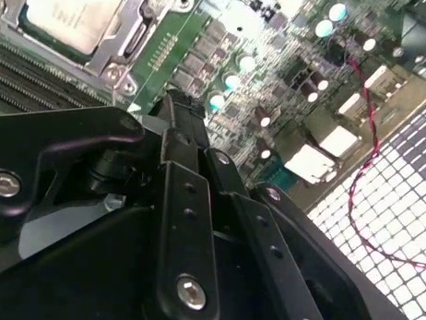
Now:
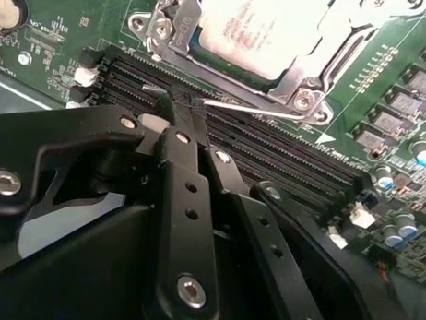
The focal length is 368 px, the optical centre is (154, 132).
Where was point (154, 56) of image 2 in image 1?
out of view
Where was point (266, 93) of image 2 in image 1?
[83, 66]
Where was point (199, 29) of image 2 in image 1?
[26, 6]
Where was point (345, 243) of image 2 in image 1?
hidden
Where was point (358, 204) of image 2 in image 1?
hidden
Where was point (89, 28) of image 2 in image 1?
out of view
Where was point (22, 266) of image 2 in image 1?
on the gripper
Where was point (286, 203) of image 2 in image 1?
on the gripper
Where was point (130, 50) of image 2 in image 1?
out of view
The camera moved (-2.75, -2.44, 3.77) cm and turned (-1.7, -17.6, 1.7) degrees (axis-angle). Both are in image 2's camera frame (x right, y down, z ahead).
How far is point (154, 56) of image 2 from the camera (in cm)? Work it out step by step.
In image 1: out of view, so can't triangulate
Depth ~ 17.0 cm
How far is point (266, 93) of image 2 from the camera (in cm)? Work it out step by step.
In image 1: (83, 66)
Lens distortion: small
Corrected for the turn = (83, 66) rotated by (1.7, 17.6, -1.7) degrees = (195, 56)
Disparity in x = 195 - 266 = -71 px
Pixels from centre = 195 - 154 = 41 px
Depth = (focal length * move right - pixels from centre * move ahead) / disparity = (368 * (-2.75) - 41 * 3.77) / (-71) = (-1012 - 154.57) / (-71) = -1166.57 / (-71) = 16.4 cm
